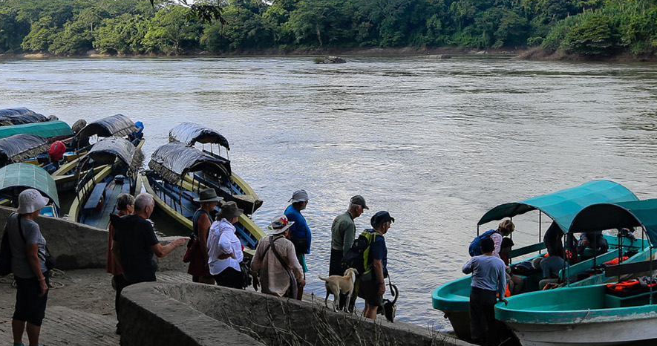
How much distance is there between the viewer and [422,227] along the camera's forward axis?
1858 cm

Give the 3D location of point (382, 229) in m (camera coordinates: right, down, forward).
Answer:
(0.62, 0.65, 9.29)

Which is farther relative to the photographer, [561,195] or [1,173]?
[1,173]

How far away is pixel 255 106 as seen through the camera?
159 ft

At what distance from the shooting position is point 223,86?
212 feet

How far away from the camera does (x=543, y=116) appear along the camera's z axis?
39.2 meters

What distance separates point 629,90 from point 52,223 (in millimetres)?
48048

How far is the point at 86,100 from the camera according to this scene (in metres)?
54.6

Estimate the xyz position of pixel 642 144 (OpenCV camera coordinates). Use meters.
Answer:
(11.50, -1.07, 29.37)

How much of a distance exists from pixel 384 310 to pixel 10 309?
451cm

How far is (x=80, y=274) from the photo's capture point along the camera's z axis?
9.83 m

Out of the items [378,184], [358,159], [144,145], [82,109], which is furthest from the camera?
[82,109]

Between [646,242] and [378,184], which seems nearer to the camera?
[646,242]

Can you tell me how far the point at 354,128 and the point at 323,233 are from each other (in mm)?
19022

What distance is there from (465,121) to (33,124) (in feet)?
64.7

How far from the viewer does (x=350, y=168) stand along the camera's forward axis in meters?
26.4

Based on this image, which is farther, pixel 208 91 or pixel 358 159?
pixel 208 91

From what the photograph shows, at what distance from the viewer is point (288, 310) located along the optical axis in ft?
22.0

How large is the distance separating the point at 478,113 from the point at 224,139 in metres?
21.2

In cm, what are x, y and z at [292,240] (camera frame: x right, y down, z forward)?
(-45, 82, 991)

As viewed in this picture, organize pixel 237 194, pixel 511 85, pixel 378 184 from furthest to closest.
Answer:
pixel 511 85
pixel 378 184
pixel 237 194

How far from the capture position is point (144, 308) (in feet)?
16.9

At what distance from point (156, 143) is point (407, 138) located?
10790 mm
